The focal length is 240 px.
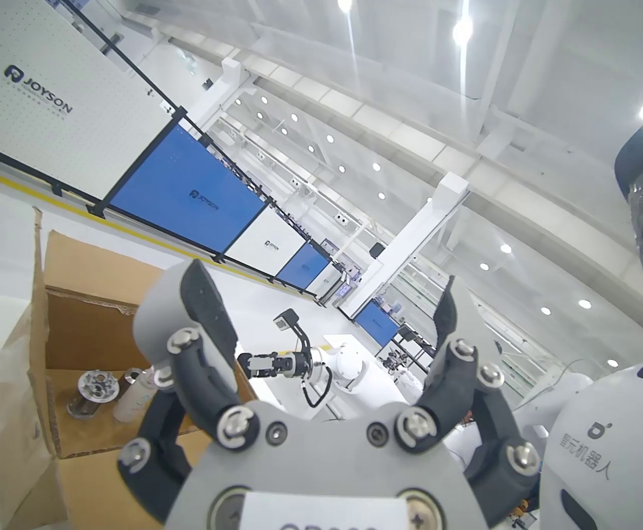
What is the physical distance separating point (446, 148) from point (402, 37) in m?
2.816

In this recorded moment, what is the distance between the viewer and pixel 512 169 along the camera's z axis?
554.5cm

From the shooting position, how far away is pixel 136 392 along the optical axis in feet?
1.205

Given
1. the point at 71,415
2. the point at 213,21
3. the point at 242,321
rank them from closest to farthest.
1. the point at 71,415
2. the point at 242,321
3. the point at 213,21

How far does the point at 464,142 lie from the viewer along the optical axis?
605.5cm

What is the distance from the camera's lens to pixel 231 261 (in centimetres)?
365.2

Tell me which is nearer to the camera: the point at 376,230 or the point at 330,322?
the point at 330,322

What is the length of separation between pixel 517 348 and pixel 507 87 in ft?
23.290

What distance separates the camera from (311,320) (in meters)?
4.683

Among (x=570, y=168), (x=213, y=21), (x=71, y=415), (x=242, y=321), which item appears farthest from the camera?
(x=213, y=21)

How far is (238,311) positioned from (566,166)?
7005 mm

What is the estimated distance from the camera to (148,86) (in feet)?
5.569

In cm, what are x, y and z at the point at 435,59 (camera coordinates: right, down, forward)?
(228.3, -441.3, 487.2)

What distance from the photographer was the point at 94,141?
5.532 feet

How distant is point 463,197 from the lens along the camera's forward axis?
6.674 metres

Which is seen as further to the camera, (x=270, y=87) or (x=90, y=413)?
(x=270, y=87)

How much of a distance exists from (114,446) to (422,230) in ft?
25.672

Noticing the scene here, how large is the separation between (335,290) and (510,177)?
17.670ft

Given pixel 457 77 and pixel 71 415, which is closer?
pixel 71 415

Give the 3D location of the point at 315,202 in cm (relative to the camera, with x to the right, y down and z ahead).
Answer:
(-43.3, -214.9, 823.1)

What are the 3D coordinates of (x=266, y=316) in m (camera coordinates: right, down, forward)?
(-0.809, 0.687, 3.154)

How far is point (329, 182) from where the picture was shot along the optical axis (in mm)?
8538

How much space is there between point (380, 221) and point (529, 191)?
405.6 centimetres
